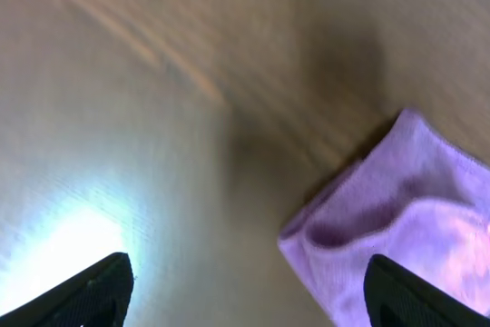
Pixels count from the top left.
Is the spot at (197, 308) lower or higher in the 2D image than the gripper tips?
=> lower
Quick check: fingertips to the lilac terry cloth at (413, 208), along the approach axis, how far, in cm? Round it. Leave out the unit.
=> 9
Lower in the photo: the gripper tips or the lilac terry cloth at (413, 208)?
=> the gripper tips
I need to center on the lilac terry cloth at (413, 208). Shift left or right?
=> right
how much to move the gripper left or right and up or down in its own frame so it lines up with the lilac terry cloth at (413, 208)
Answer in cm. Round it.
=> 11 right; 4 down
